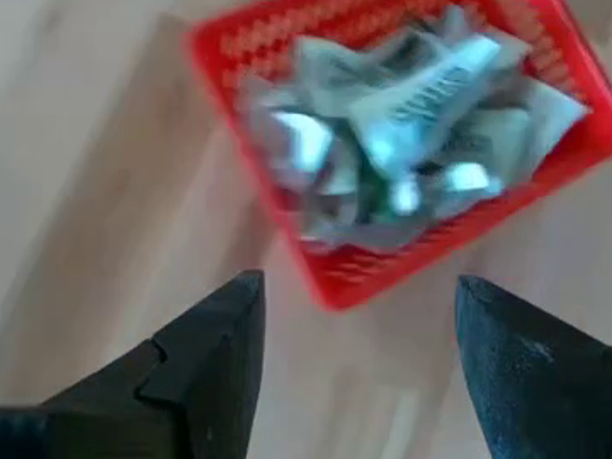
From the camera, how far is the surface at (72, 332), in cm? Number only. 22.8
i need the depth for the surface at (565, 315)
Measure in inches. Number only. 10.8
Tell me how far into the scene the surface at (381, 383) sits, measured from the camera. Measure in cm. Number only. 25.0
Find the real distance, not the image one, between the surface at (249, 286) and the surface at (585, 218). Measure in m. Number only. 0.243
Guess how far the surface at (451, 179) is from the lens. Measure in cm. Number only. 21.2
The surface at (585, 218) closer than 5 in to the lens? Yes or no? No
